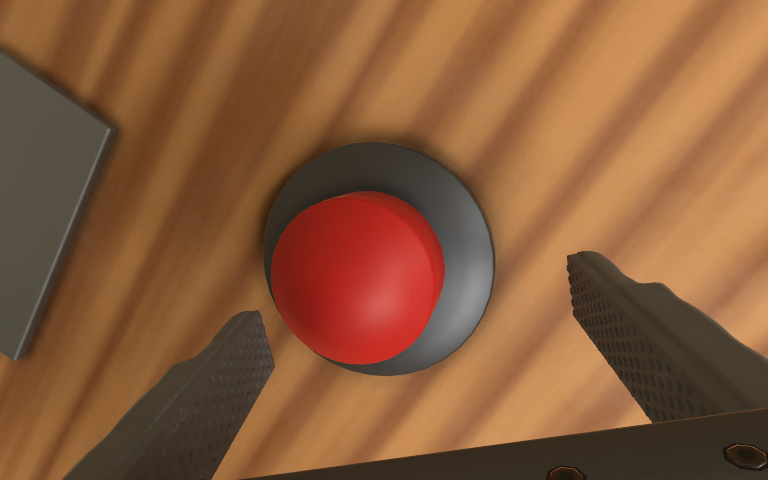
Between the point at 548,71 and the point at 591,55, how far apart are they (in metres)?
0.017

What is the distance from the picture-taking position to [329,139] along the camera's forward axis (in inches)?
9.38

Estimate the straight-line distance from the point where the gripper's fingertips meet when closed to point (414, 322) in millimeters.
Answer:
9

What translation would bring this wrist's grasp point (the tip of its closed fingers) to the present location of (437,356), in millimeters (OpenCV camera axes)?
(14, 26, 47)

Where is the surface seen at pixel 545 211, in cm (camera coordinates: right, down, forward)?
(7.0, -1.2, 22.1)

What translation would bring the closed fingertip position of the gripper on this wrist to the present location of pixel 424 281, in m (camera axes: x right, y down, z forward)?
(0.004, -0.011, 0.005)

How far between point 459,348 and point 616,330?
0.380 ft

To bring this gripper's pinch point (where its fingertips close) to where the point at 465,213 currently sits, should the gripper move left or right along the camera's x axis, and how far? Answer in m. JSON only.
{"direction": "right", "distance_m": 0.024}

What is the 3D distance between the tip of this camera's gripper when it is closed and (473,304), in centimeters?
4.7

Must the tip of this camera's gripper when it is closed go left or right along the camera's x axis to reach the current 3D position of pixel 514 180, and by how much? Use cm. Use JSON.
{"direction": "right", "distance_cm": 4.6}

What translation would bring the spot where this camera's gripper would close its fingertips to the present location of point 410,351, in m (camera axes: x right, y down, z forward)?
(0.001, 0.024, 0.045)

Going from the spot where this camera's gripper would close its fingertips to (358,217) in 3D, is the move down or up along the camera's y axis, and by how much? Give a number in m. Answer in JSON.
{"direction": "up", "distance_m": 0.035}

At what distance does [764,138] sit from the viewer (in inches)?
7.74

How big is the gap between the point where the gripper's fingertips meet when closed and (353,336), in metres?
0.024

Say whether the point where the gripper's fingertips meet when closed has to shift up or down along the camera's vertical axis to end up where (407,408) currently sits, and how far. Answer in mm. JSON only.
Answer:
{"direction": "down", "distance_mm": 58}

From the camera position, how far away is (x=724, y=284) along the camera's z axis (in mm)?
209

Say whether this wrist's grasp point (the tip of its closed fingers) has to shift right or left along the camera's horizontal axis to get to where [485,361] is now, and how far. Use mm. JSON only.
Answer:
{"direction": "right", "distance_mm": 37}

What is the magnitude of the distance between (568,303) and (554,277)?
0.044 feet

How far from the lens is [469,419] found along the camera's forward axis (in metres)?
0.247

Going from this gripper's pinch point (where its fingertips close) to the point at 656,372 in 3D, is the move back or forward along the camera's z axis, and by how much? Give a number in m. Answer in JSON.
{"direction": "back", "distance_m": 0.073}
